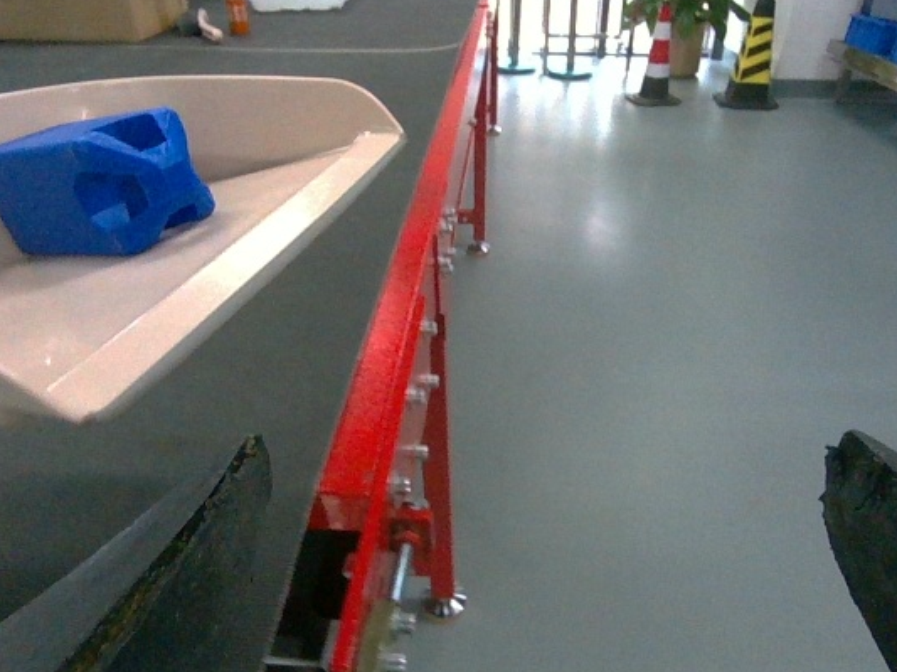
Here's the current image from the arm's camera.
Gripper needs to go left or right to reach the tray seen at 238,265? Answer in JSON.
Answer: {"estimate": "left"}
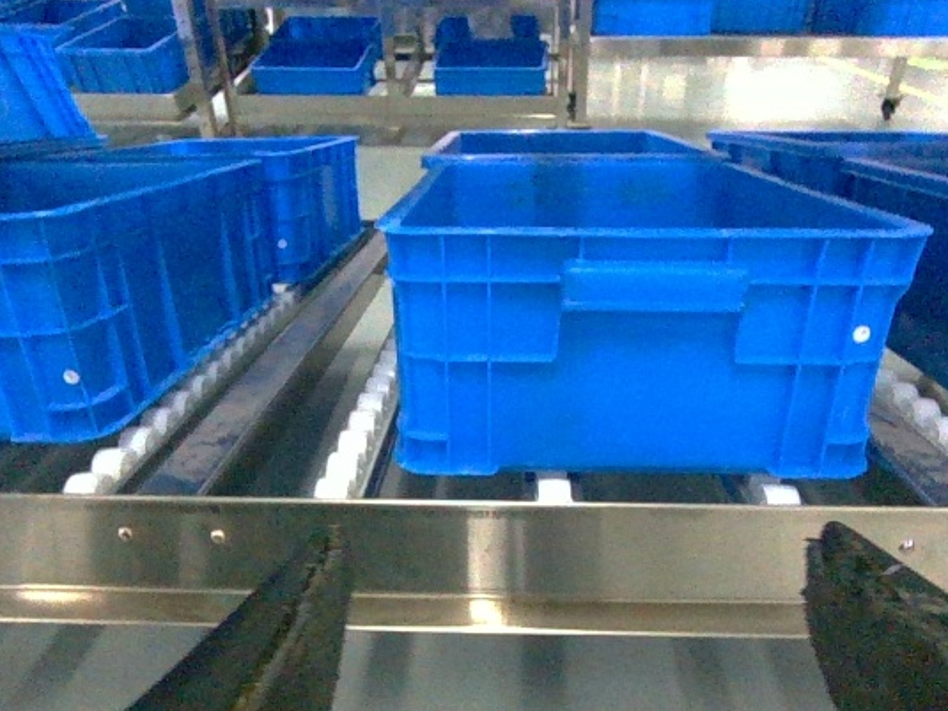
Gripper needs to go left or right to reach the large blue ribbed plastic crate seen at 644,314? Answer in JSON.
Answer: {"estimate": "right"}
